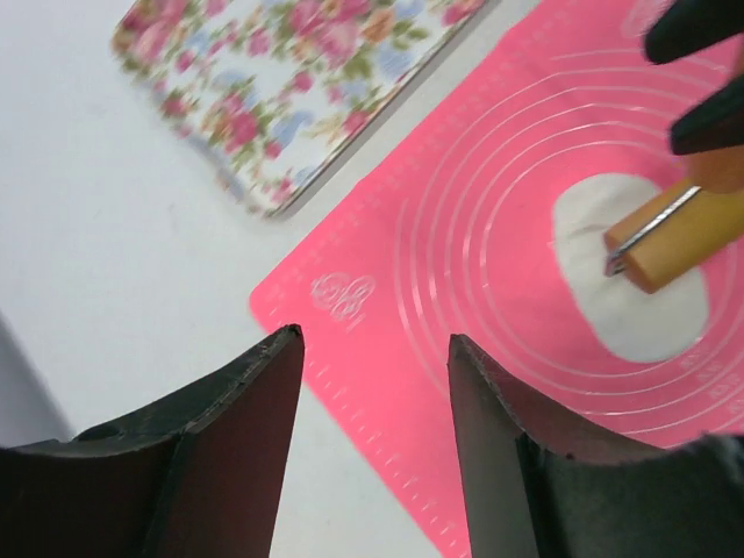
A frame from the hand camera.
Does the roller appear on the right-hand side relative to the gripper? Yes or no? Yes.
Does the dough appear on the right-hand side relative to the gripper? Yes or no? Yes.
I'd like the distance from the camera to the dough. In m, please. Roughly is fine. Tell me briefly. Measured from the camera, the dough is 0.30m away.
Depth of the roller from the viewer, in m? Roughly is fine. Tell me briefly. The roller lies at roughly 0.24m from the camera.
